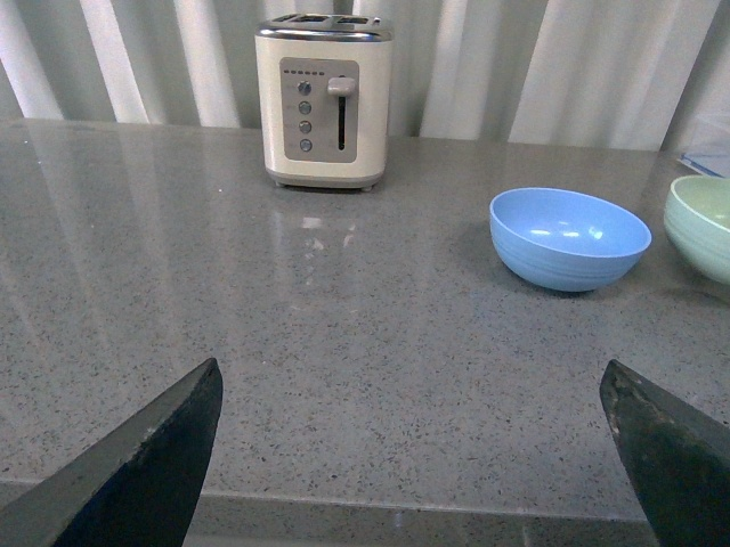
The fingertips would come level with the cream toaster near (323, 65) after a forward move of 44.0 cm.
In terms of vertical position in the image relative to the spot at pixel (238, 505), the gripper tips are further up.
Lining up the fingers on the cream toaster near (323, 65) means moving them 5.1 cm left and 2.8 cm up.
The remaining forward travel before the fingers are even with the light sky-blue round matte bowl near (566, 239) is 32.4 cm.
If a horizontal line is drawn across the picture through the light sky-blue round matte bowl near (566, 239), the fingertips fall below it.
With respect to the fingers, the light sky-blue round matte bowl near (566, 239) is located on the right.
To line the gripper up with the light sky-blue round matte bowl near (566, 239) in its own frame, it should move 18.8 cm right and 11.7 cm down.
